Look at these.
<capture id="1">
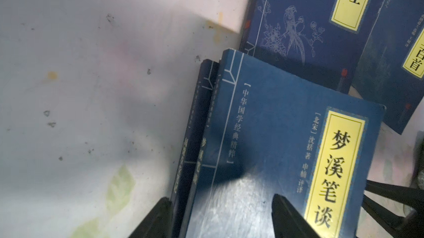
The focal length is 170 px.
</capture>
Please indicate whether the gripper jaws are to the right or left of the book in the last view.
left
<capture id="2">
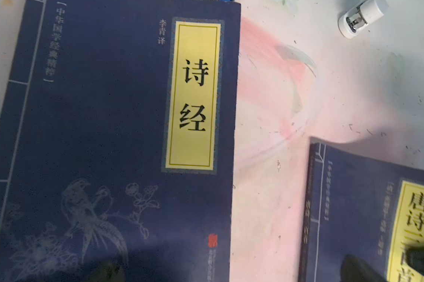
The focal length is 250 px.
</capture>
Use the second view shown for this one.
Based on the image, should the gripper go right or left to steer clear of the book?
right
